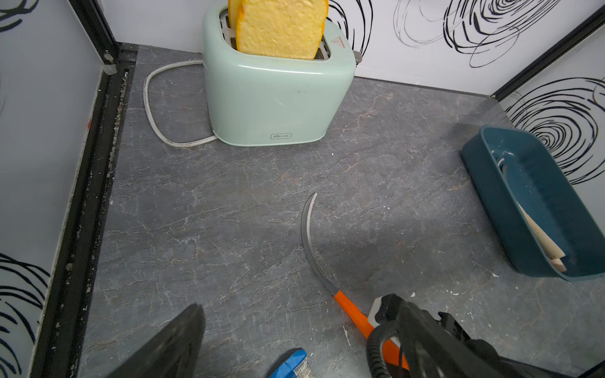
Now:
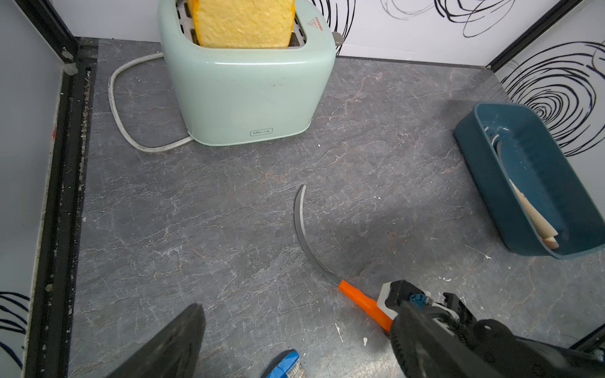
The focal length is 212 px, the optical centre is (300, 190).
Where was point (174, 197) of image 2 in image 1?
[195, 190]
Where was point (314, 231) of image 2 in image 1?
[325, 234]
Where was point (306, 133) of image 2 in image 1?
[320, 142]
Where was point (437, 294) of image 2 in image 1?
[444, 307]
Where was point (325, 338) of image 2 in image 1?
[333, 339]
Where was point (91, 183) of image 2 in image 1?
[120, 170]
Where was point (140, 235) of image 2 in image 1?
[161, 222]
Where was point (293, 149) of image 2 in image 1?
[308, 156]
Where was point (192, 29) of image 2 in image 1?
[232, 38]
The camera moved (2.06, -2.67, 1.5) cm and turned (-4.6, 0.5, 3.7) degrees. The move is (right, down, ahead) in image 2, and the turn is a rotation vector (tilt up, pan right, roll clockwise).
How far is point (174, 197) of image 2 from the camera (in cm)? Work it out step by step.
Match in image 1: (195, 190)
Lens distortion: small
Corrected for the turn = (195, 190) rotated by (4.6, -0.5, -3.7) degrees = (192, 180)
Parallax in x = 192 - 174 = 18 px
Pixels from centre = 192 - 300 = -108 px
Depth = (focal length * move right - pixels from centre * move ahead) / parallax = (212 * 2.06 - (-108) * 1.5) / 18 = (436.72 - (-162)) / 18 = 598.72 / 18 = 33.3 cm
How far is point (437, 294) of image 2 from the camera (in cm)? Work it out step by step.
Match in image 1: (444, 307)
Lens distortion: small, but non-square pixels can throw off triangulation
Depth ~ 38.3 cm
